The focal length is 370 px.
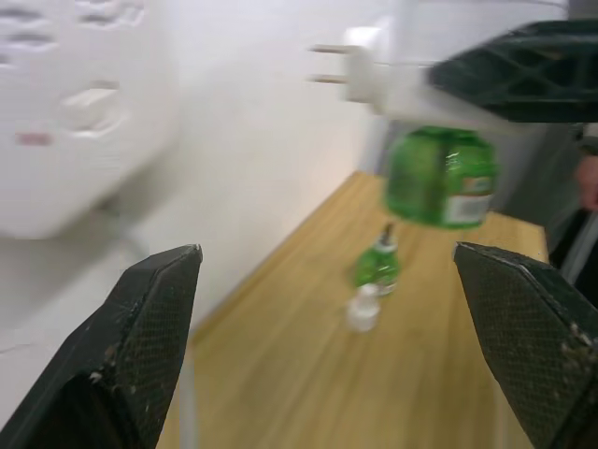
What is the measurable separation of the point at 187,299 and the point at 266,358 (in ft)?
0.850

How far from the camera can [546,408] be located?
6.5 cm

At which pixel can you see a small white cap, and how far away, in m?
(362, 307), 0.368 m

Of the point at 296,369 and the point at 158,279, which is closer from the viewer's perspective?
the point at 158,279

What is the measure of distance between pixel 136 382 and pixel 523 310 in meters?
0.074

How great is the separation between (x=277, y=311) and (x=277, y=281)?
4.3cm

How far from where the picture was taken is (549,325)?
0.065 meters

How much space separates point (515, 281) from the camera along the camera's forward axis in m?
0.075

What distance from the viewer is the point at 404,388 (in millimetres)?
315

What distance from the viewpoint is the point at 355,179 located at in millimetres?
645

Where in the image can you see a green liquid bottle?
[439, 178]

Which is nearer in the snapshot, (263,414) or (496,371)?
(496,371)

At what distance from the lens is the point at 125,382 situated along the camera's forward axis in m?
0.060

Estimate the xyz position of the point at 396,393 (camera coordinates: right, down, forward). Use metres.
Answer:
(0.087, 0.147, 0.311)

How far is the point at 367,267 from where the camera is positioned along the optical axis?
39.8cm

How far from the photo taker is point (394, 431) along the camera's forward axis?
0.285 meters

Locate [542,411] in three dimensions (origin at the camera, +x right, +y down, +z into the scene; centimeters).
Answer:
(4.5, 3.5, 6.6)

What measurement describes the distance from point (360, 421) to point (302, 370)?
6.2 cm

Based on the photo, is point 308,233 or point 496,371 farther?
point 308,233
